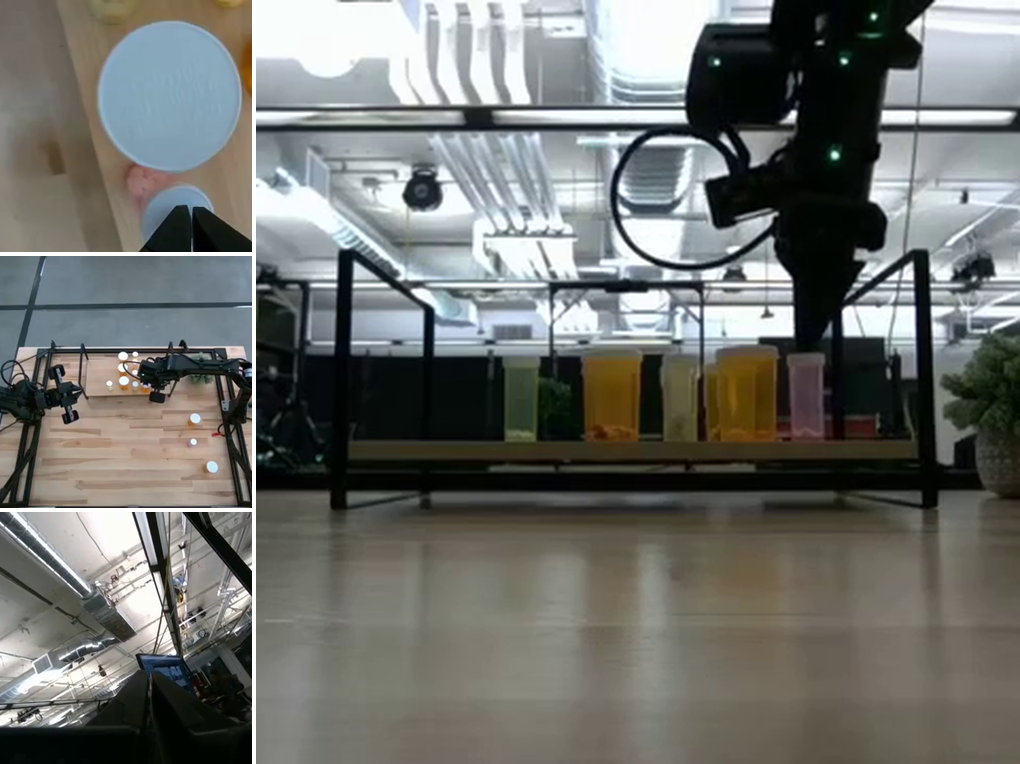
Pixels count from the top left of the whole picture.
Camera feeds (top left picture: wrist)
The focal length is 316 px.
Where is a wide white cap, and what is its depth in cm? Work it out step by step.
Position in the image: (168, 95)
Edges: (146, 165), (193, 24)
Size in pixels = sqrt((193 - 146)^2 + (165 - 24)^2) = 149 px
Actual size ≈ 4.3 cm
Distance from the camera = focal length * actual size / size in pixels = 316 * 4.3 / 149 = 9.1 cm
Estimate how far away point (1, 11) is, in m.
0.173
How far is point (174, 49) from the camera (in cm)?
9.0
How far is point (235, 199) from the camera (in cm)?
18.3
